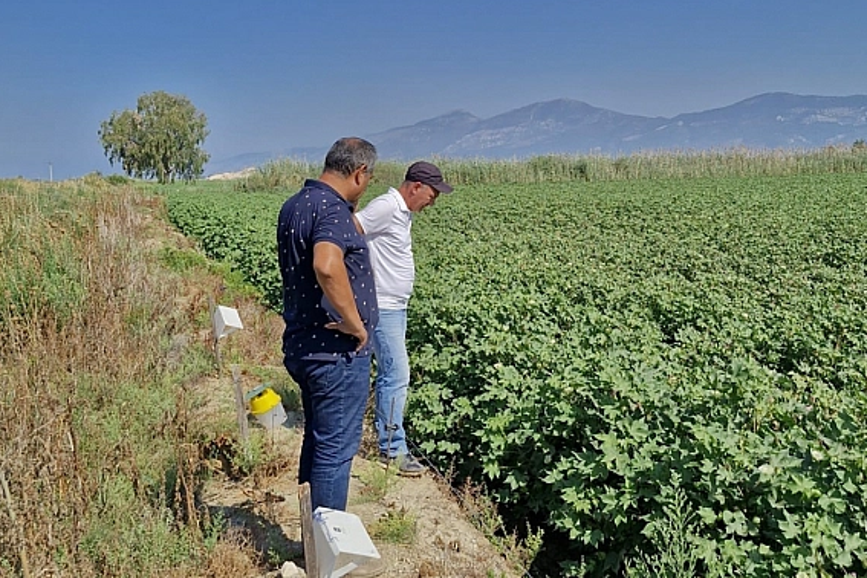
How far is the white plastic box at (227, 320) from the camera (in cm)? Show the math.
Edge pixels: (218, 304), (218, 340)
True span ≈ 26.6 cm
Span in the image = 340 - 304 = 36 px
Focal length ≈ 680 px
Distance from the camera = focal length × true span / span in the image = 680 × 26.6 / 36 = 502.4 cm
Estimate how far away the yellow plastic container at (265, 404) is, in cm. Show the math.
Edge pixels: (268, 386), (268, 429)
True span ≈ 26.7 cm
Span in the image = 429 - 386 = 43 px
Distance from the camera = focal length × true span / span in the image = 680 × 26.7 / 43 = 422.2 cm
